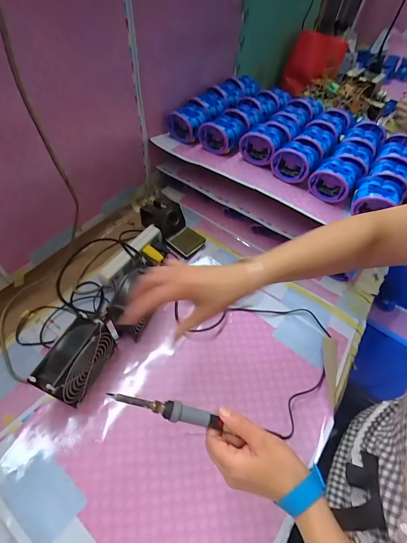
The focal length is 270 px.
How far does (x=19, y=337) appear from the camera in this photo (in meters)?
0.517

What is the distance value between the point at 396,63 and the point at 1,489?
7.947ft

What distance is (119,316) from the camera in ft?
1.507

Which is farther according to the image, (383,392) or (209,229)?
(383,392)

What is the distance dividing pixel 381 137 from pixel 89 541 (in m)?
0.969

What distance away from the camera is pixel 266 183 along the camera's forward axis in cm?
58.5

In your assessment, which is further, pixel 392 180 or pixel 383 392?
pixel 383 392

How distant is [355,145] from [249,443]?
64.7cm

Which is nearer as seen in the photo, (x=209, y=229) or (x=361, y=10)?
(x=209, y=229)

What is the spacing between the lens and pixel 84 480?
1.327 feet

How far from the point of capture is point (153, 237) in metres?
0.626

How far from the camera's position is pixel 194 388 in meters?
0.488

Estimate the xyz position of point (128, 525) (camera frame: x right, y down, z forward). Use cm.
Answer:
(-10.2, 34.9, 37.7)

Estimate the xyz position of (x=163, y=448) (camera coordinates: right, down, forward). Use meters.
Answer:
(-0.064, 0.284, 0.440)

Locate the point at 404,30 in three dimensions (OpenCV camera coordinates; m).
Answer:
(1.305, -1.562, 1.779)

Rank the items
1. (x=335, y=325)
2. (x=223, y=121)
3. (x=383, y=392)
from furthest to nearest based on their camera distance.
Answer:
(x=383, y=392)
(x=223, y=121)
(x=335, y=325)

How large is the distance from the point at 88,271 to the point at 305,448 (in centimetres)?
54.1

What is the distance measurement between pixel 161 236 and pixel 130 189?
6.09 inches

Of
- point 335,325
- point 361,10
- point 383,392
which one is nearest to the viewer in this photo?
point 335,325

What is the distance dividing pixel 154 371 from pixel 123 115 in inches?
20.02

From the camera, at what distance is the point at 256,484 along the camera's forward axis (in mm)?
285

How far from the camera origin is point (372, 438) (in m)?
0.395

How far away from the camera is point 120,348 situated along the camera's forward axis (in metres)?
0.525
